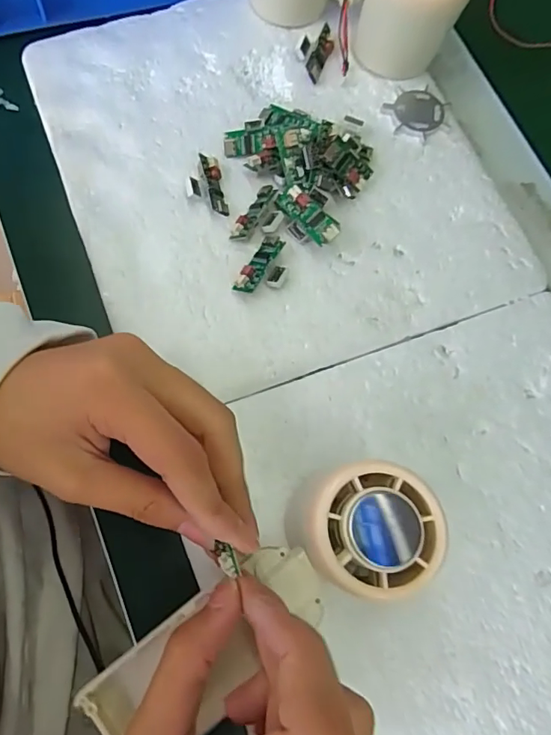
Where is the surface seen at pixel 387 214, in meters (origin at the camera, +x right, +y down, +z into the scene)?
(0.061, -0.091, 0.311)

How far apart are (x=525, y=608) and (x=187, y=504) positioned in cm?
18.6

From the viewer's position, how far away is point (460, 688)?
245 mm

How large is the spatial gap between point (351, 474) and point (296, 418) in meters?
0.065

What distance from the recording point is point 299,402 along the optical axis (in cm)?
27.2

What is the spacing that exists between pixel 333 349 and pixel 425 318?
2.25 inches

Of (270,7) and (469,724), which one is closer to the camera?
(469,724)

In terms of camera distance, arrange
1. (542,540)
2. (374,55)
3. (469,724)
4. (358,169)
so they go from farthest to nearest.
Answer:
1. (374,55)
2. (358,169)
3. (542,540)
4. (469,724)

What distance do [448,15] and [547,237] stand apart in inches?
5.65

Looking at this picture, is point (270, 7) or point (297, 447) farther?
point (270, 7)

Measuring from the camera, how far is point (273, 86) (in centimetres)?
32.9

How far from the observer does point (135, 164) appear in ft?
0.960

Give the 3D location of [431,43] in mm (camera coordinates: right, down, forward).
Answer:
(88, -196, 322)

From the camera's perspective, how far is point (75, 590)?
33.8 cm

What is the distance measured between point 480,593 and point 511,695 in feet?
0.151

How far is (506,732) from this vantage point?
24.3 cm

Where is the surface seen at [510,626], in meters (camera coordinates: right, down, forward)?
(0.110, 0.127, 0.257)

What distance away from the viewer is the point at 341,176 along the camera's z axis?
0.297 metres

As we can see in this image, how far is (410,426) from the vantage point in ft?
0.909

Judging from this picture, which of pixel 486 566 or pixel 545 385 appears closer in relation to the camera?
pixel 486 566

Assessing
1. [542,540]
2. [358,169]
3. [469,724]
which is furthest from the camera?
[358,169]

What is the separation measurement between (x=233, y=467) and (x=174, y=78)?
26.1 cm

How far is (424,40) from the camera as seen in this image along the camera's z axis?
12.54 inches
